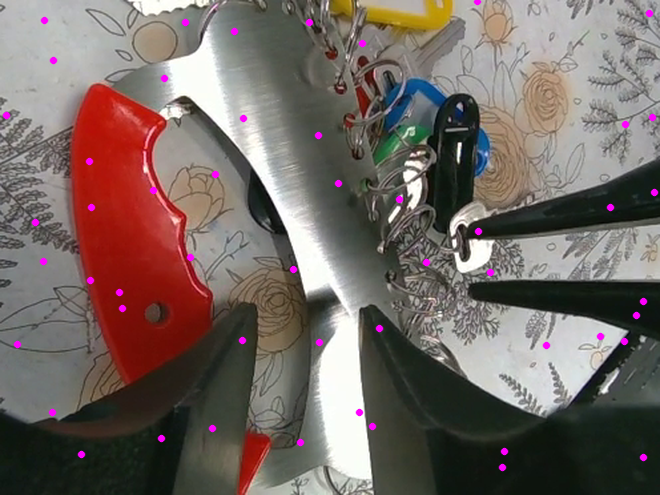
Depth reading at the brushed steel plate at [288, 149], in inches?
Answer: Approximately 5.9 inches
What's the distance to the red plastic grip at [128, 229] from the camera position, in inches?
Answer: Approximately 5.1 inches
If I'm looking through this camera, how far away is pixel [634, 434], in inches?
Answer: Approximately 1.3 inches
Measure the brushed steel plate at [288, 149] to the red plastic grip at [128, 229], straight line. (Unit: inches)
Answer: Approximately 2.0 inches
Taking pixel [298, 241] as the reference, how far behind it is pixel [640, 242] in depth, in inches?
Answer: Approximately 3.7 inches
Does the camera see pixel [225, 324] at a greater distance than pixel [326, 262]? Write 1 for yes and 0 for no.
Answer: 0
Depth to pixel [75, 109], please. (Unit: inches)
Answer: Approximately 5.1 inches
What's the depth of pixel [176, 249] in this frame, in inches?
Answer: Approximately 5.4 inches
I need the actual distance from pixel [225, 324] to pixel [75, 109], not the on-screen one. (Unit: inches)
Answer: Approximately 2.6 inches
